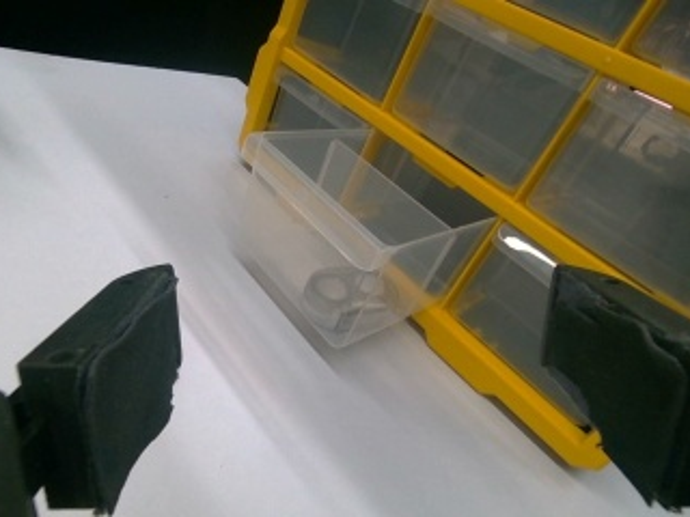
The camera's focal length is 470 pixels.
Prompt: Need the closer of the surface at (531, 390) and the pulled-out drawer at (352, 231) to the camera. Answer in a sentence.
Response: The pulled-out drawer at (352, 231) is the nearer one.

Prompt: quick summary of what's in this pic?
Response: A yellow-framed organizer with clear plastic drawers sits on a white surface, with one drawer pulled out holding a small ring-shaped object, and dark gripper fingers on both sides.

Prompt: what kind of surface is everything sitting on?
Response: It's a plain, smooth white surface, like a tabletop.

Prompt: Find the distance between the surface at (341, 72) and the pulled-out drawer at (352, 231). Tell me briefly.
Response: Close to 194 mm.

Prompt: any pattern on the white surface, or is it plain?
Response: Plain, with some soft shadows

